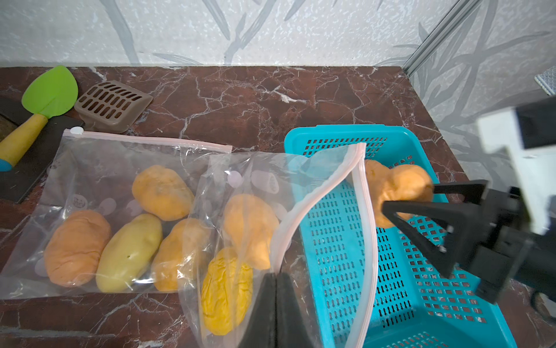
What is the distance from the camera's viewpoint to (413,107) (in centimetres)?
57.1

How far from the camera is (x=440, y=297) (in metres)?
0.32

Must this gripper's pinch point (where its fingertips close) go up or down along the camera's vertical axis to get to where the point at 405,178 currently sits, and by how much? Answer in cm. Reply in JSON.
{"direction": "up", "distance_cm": 4.5}

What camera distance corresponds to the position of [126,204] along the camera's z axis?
0.30 meters

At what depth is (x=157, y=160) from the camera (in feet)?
1.10

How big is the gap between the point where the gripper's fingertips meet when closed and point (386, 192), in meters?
0.18

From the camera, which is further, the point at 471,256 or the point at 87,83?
the point at 87,83

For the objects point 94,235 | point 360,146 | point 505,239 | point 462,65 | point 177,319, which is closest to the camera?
point 360,146

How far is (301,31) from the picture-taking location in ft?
1.57

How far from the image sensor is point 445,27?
55.2cm

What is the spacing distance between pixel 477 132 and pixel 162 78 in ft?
2.66

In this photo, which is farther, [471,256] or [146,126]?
[146,126]

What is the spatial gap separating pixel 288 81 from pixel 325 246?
376 millimetres

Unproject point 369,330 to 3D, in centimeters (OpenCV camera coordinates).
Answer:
(15.1, 23.8, 31.4)

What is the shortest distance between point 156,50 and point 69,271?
413 millimetres

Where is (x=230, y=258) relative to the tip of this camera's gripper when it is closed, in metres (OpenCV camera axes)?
(-0.055, 0.045, 0.136)

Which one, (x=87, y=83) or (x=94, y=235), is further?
(x=87, y=83)

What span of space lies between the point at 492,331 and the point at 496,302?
0.19 meters

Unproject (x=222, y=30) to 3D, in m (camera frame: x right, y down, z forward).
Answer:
(-0.119, -0.295, 0.429)

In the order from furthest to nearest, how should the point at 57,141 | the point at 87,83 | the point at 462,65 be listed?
the point at 462,65 → the point at 87,83 → the point at 57,141

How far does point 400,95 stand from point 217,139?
0.54 metres

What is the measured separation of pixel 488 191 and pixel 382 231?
0.22 meters

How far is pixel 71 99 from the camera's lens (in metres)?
0.35

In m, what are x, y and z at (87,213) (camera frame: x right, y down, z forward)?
(-0.247, 0.050, 0.254)

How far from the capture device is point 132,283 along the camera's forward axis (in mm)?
233

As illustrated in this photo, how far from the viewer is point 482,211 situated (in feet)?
0.53

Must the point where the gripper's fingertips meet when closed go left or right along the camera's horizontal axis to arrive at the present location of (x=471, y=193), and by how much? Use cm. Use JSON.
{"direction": "right", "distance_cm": 21.3}
